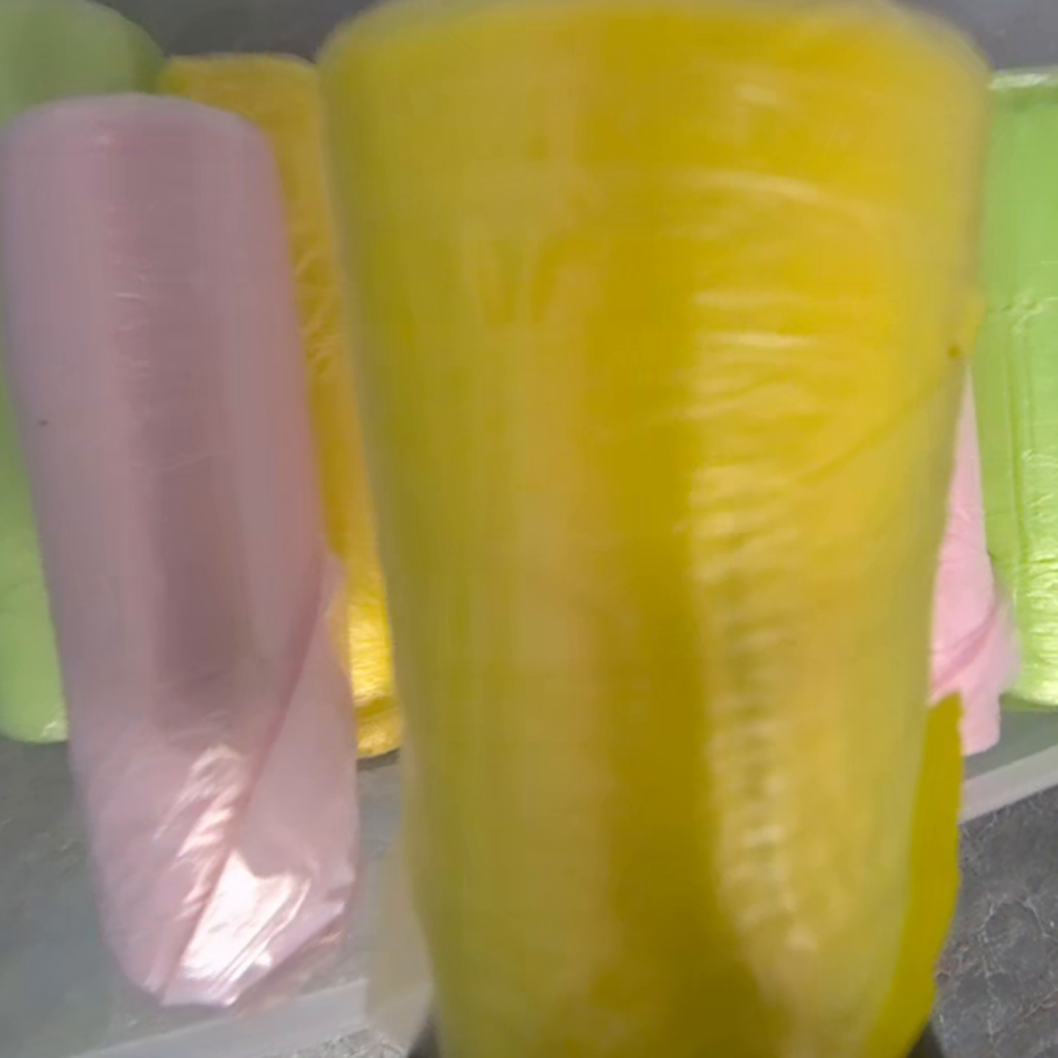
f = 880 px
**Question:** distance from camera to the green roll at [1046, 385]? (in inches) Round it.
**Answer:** 8

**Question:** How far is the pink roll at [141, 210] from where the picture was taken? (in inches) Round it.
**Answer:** 5

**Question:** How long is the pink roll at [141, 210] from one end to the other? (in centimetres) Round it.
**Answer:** 13

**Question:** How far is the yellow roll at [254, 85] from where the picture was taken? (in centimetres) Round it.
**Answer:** 18

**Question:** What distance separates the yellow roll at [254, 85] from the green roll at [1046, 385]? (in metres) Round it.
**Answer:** 0.19

